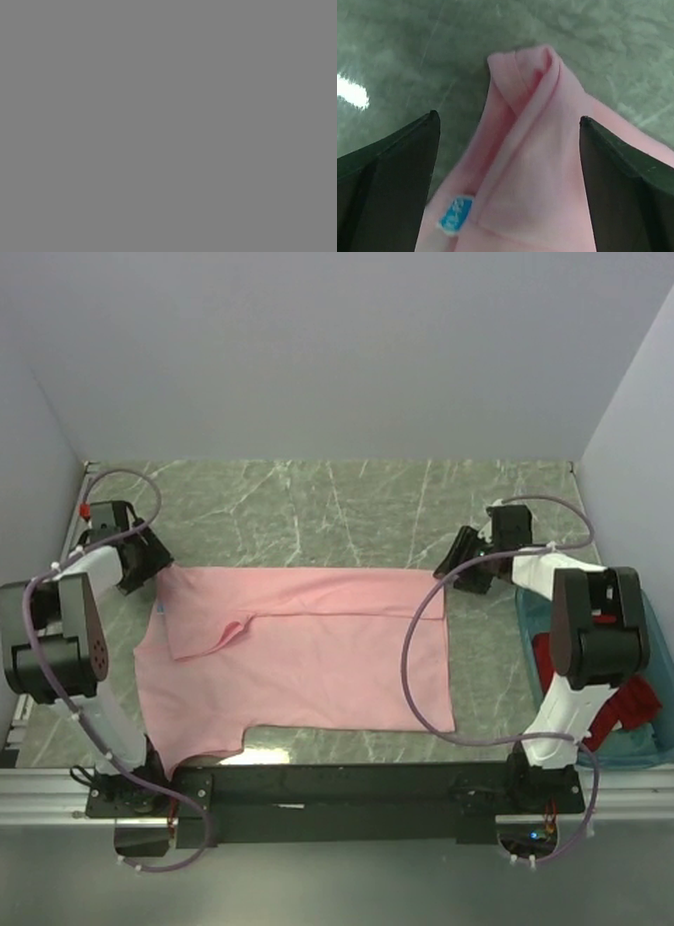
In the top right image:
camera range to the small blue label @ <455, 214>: 0.18 meters
